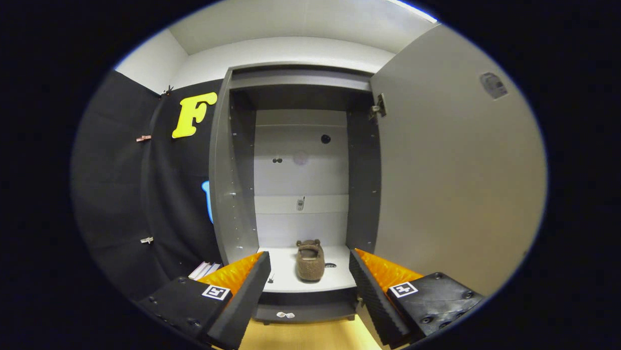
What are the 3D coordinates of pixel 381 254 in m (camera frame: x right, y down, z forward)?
(0.161, 0.203, 0.308)

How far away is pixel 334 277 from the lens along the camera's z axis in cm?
34.6

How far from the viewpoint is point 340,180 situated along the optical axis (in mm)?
588

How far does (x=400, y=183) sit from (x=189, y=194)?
85.3 cm

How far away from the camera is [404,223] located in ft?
0.82

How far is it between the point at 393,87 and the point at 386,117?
0.08 m

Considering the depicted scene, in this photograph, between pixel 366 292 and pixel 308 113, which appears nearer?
pixel 366 292

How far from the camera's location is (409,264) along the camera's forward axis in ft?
0.69

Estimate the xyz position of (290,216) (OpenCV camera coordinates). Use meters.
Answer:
(-0.072, 0.169, 0.568)

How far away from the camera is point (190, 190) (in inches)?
25.53

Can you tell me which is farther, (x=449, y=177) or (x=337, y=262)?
(x=337, y=262)

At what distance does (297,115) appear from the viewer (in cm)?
56.8

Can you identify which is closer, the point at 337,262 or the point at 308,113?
the point at 337,262

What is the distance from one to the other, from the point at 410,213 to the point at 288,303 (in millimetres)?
516

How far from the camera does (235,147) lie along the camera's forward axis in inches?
14.64

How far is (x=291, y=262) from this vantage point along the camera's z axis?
438 mm

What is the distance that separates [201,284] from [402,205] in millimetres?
312

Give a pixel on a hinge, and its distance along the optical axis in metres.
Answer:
[378, 108], 0.323 metres

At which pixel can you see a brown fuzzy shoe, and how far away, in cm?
(309, 261), 34.5 cm

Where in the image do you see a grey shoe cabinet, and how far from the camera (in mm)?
(236,197), 371 mm
